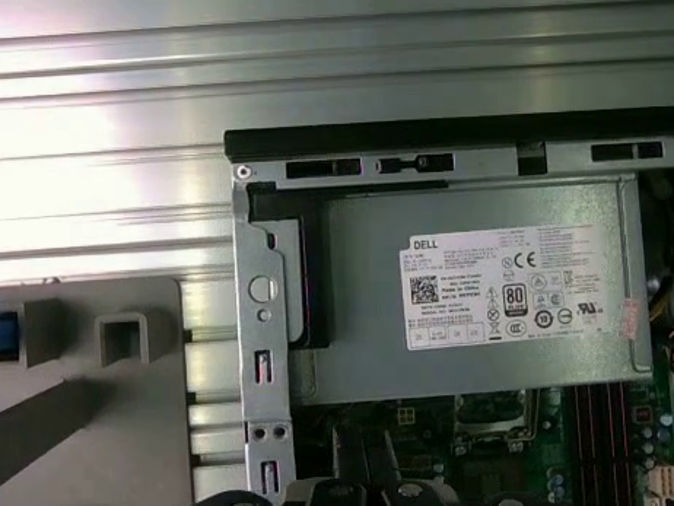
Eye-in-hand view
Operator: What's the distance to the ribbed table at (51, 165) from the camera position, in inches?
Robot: Depth: 14.6 inches.
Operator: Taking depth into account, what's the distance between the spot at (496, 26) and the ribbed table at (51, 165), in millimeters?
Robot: It comes to 309 millimeters.
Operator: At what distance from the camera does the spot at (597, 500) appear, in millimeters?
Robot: 361 millimeters from the camera.
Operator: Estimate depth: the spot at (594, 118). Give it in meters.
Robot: The depth is 0.210 meters.
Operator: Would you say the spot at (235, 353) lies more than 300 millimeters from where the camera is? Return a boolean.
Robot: true
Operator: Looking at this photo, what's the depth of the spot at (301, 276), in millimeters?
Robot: Roughly 205 millimeters.
